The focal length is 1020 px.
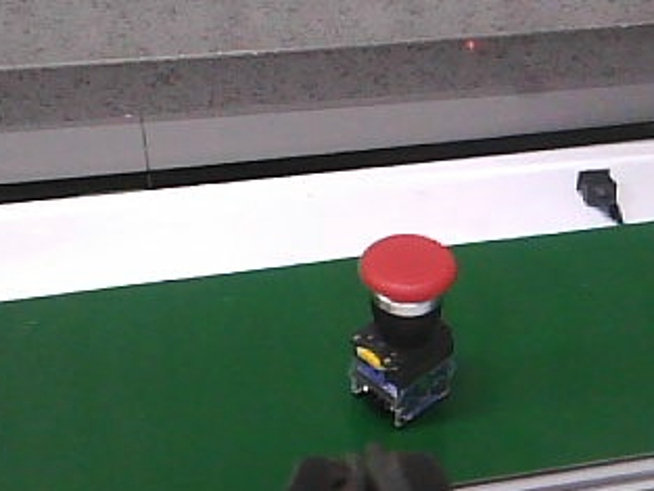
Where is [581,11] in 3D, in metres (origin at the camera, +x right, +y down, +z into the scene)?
(0.165, -0.151, 0.665)

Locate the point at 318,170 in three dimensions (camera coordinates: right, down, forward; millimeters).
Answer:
(-6, -51, 704)

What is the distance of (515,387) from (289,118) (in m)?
0.29

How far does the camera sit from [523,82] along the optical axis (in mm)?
670

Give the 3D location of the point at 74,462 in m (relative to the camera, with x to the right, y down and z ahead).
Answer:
(-0.101, 0.087, 0.413)

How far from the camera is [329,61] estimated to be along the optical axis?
2.093 ft

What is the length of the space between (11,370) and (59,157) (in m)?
0.24

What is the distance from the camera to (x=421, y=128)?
69.5cm

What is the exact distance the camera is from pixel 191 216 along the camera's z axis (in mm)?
657

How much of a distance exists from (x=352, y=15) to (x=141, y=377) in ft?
1.01

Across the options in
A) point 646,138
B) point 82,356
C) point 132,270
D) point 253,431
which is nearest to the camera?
point 253,431

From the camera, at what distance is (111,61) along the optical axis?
0.62 m

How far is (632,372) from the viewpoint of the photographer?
0.45 meters

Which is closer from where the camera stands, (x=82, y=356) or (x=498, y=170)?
(x=82, y=356)

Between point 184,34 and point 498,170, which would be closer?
point 184,34

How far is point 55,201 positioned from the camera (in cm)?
67.0

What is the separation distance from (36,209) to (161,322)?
222 mm

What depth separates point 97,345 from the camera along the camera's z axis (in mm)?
465

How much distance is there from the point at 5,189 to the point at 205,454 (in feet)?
1.07

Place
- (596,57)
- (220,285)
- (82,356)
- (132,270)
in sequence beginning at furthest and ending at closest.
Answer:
1. (596,57)
2. (132,270)
3. (220,285)
4. (82,356)

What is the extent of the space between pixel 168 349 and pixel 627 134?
40.7 cm

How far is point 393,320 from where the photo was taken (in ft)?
1.28
